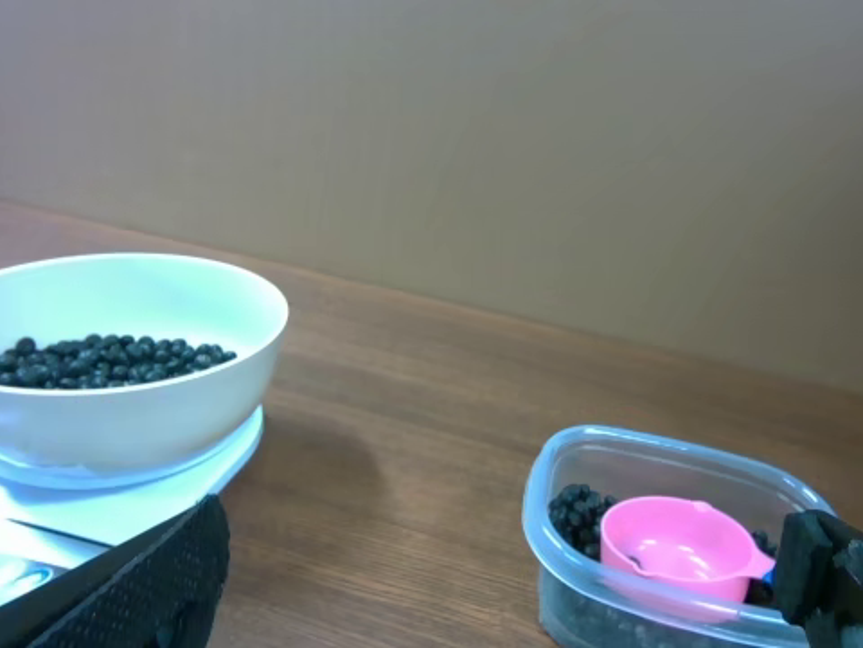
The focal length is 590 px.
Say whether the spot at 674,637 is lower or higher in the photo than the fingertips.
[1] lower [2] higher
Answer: [1] lower
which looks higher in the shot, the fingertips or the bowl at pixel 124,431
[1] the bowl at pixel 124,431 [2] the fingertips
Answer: [1] the bowl at pixel 124,431
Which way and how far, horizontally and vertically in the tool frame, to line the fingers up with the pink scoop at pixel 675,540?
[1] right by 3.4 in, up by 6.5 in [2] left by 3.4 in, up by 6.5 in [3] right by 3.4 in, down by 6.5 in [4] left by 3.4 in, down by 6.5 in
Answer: [3] right by 3.4 in, down by 6.5 in
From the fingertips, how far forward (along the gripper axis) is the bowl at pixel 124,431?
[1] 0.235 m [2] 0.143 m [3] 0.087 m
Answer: [2] 0.143 m
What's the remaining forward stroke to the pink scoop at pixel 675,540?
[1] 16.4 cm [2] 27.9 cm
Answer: [1] 16.4 cm
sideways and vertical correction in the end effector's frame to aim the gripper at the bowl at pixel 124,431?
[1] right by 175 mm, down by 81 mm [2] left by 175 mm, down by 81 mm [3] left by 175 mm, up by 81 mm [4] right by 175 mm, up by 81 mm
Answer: [2] left by 175 mm, down by 81 mm
